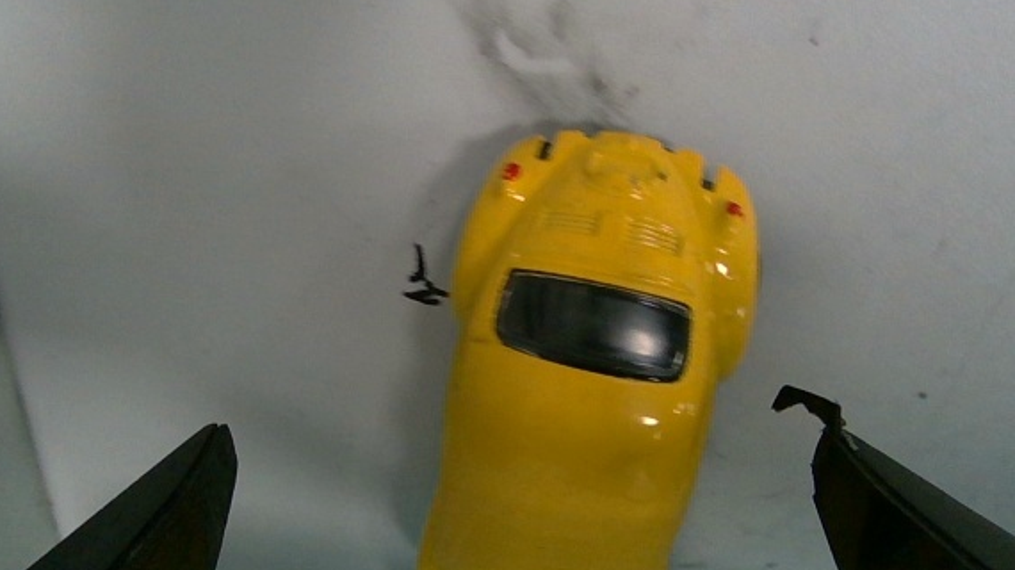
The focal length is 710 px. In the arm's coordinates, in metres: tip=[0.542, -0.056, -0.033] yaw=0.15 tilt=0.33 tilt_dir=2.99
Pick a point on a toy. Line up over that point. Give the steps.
Toy: at (606, 276)
Where the gripper would land: (506, 428)
Gap right in the picture: about 0.011 m
Gap up in the picture: about 0.025 m
Picture right, in the arm's axes = (cos(yaw), sin(yaw)) = (cos(0.15), sin(0.15)) = (0.989, 0.149)
Picture up, in the arm's axes = (-sin(yaw), cos(yaw)) = (-0.149, 0.989)
Move = gap right * picture right + gap up * picture up = 0.011 * (0.989, 0.149) + 0.025 * (-0.149, 0.989) = (0.007, 0.026) m
Target = tip + move = (0.542, -0.056) + (0.007, 0.026) = (0.549, -0.030) m
Distance to move = sqrt(0.007^2 + 0.026^2) = 0.027 m
Lined up to begin with (within 0.02 m)? 0.027 >= 0.02, so no
